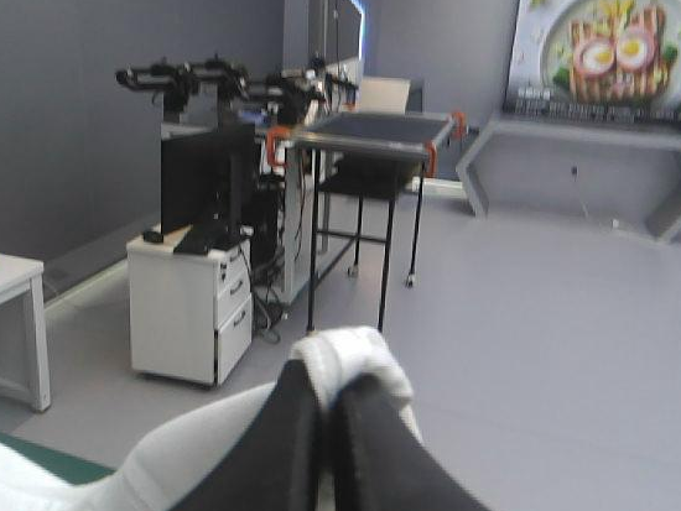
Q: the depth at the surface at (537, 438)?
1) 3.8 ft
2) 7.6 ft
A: 2)
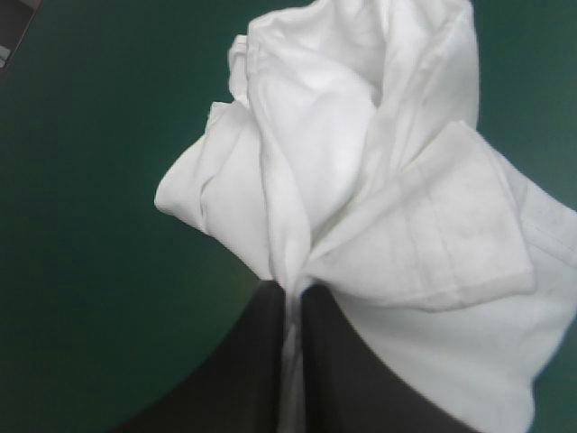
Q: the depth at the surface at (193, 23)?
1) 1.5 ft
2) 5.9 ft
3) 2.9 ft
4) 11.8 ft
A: 1)
